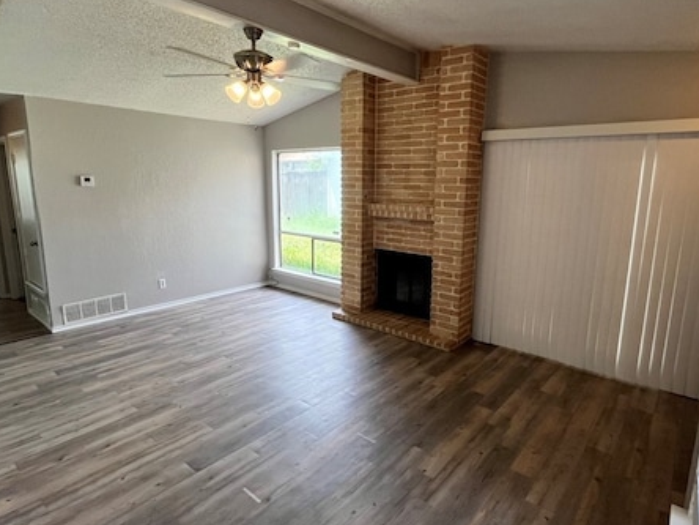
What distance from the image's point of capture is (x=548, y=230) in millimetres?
3504

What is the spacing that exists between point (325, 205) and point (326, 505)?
13.1 feet

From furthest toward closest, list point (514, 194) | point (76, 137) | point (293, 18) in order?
point (76, 137), point (514, 194), point (293, 18)

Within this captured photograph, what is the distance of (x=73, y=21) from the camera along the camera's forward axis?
2907mm

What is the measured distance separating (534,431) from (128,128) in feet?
16.2

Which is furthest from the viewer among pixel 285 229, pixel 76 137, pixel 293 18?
pixel 285 229

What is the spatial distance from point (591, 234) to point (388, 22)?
229 cm

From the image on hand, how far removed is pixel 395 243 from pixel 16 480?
3414 millimetres

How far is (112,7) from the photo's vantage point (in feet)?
9.12

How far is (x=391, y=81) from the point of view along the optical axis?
4132 millimetres

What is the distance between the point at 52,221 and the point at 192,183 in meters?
1.56

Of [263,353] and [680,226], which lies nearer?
[680,226]

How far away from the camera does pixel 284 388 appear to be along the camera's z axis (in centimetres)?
323

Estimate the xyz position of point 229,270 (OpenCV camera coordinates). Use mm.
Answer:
(-1671, 100, 5949)

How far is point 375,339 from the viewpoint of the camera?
13.7 ft

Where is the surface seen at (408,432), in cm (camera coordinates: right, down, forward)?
(39, 108, 265)

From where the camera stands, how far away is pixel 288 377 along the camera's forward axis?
3410mm

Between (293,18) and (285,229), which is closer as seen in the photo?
(293,18)

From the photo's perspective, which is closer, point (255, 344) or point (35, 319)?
point (255, 344)

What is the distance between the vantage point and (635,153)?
9.88 feet

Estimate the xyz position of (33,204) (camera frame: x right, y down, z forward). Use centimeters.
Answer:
(-312, -59, 428)

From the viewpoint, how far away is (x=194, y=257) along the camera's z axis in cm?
552

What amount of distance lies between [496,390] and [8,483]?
3.06 m
